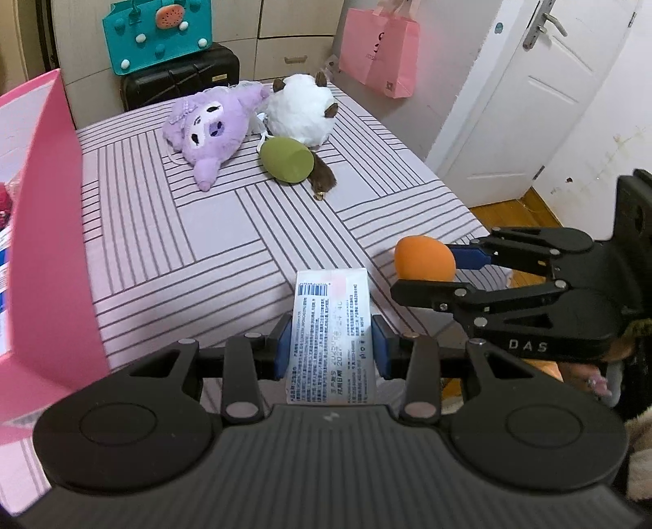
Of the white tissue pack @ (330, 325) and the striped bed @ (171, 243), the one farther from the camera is the striped bed.
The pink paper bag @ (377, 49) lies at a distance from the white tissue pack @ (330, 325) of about 97 cm.
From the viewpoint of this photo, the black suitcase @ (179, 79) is 66 cm away.
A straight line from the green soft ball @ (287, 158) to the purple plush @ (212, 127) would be 8 cm long.
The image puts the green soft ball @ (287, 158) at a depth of 26 cm.
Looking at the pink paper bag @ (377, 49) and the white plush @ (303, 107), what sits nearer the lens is the white plush.
